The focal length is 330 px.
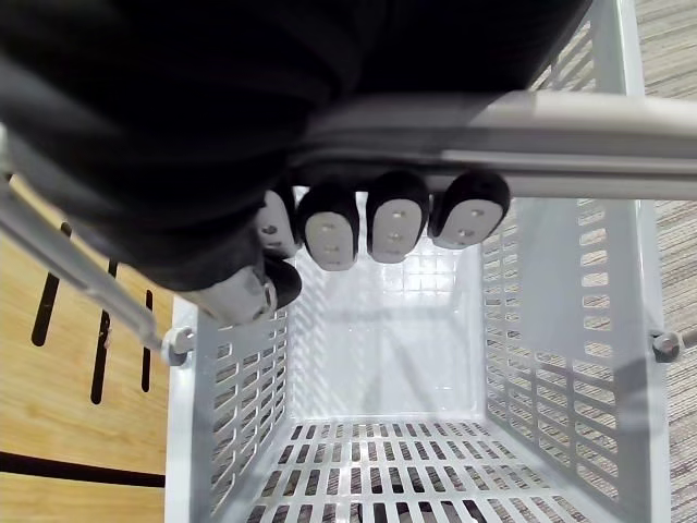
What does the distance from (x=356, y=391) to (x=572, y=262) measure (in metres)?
0.230

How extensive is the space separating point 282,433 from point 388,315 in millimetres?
157

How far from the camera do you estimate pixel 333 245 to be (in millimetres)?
92

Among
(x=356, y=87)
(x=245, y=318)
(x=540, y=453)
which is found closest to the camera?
(x=356, y=87)

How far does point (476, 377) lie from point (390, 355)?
92 millimetres

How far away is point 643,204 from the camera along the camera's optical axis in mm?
170

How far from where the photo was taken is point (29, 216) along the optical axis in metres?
0.074

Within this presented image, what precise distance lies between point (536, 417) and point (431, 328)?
0.406 ft

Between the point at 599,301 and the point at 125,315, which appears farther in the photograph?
the point at 599,301

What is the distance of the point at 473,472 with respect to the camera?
0.801 feet

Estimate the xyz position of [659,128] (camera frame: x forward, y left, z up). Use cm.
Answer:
(6.7, -6.7, 3.0)

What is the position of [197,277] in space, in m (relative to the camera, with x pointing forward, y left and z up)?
(0.070, 0.030, -0.001)

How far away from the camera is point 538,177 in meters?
0.081

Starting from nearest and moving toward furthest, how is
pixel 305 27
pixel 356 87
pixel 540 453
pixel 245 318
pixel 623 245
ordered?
pixel 305 27
pixel 356 87
pixel 245 318
pixel 623 245
pixel 540 453

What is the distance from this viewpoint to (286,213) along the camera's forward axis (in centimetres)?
8.3

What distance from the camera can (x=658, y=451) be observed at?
0.163 meters

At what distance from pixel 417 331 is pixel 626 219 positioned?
213 millimetres

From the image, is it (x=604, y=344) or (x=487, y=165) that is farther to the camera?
(x=604, y=344)

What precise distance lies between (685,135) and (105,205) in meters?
0.112

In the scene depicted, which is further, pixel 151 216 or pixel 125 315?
pixel 125 315

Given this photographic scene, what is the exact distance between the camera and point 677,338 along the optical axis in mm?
154

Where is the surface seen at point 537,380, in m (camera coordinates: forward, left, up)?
(0.256, -0.154, -0.083)

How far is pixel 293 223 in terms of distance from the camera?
0.088 meters
